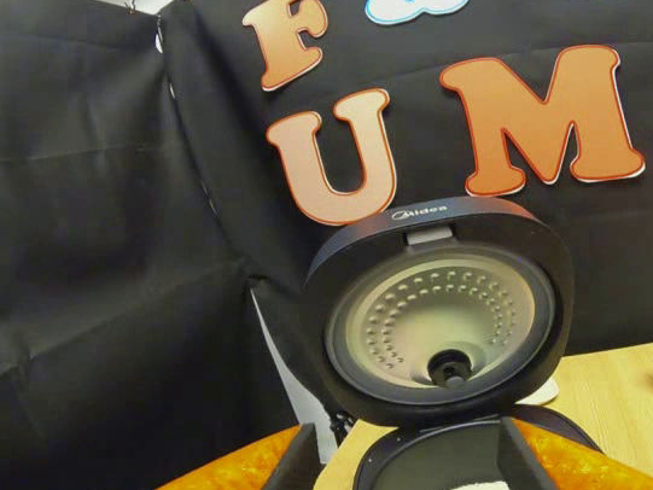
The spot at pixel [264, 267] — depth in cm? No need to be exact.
About 109 cm from the camera.
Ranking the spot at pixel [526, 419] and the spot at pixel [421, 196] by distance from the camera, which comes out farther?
The spot at pixel [421, 196] is the more distant one.
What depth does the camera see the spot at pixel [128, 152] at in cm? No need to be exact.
88 cm or so.
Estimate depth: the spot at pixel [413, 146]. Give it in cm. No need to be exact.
Somewhere near 77 cm.
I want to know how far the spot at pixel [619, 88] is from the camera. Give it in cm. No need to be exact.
That's 53 cm.
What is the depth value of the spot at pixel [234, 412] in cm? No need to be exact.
Roughly 93 cm from the viewpoint.
